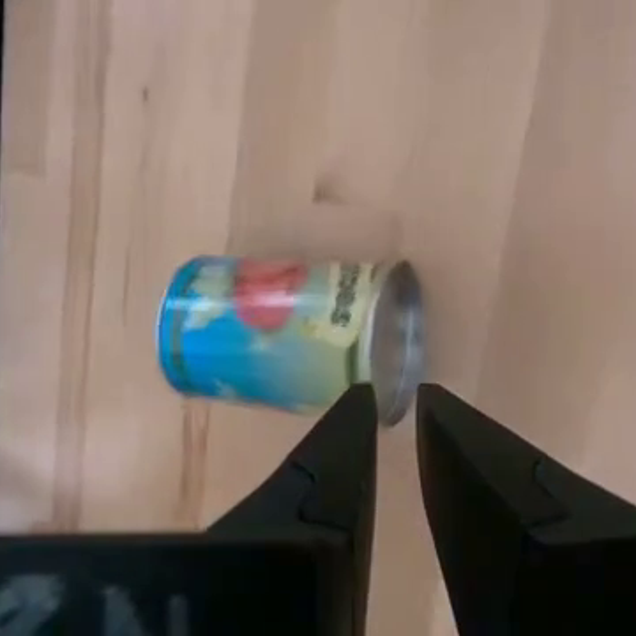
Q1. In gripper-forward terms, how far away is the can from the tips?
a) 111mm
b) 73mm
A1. a

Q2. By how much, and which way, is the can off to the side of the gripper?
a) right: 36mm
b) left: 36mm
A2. b

